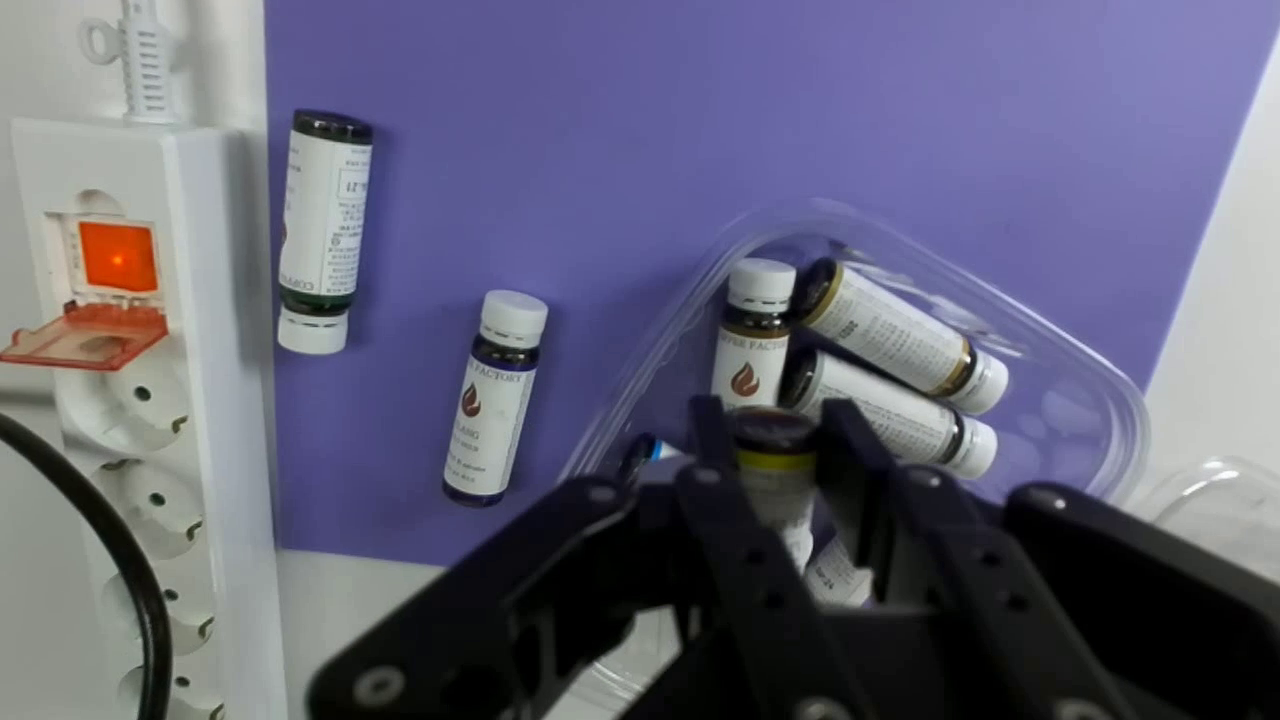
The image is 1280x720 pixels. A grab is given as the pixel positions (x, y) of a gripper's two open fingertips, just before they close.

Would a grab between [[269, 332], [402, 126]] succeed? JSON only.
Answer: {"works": false, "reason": "blocked"}

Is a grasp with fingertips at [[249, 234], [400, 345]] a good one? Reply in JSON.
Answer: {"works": false, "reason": "blocked"}

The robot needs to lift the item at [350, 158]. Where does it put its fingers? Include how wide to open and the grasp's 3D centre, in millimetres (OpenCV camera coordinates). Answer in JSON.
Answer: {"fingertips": [[339, 358], [370, 104]], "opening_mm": 90, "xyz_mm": [-100, -43, 253]}

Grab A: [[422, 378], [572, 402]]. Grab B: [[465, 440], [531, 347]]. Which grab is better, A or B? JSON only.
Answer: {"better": "A", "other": "too_narrow"}

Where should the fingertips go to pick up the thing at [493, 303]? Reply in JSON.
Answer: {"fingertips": [[436, 379], [558, 410]]}

